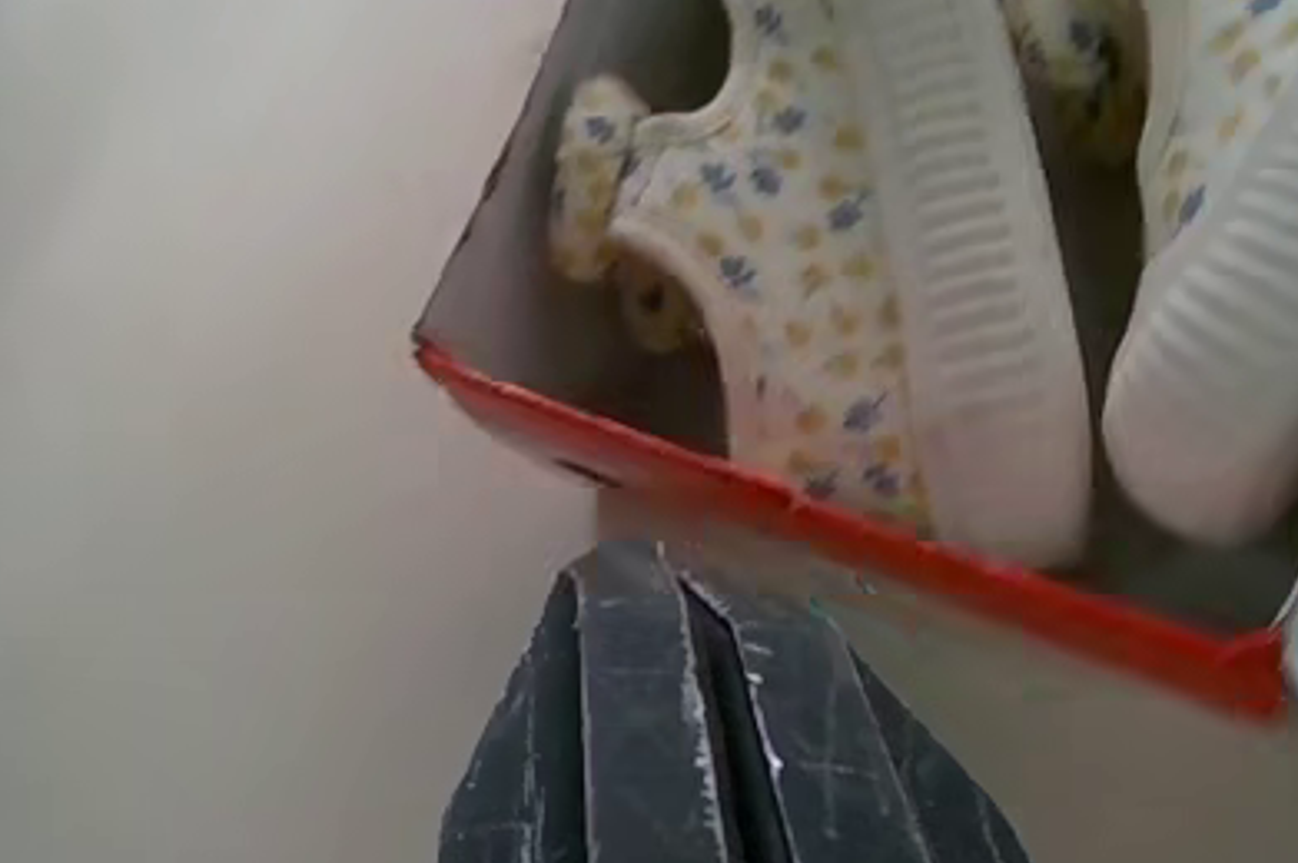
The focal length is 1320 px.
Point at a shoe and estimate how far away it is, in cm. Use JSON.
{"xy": [851, 227], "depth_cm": 21.7}
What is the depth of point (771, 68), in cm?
22.5
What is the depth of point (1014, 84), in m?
0.21
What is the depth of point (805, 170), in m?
0.22
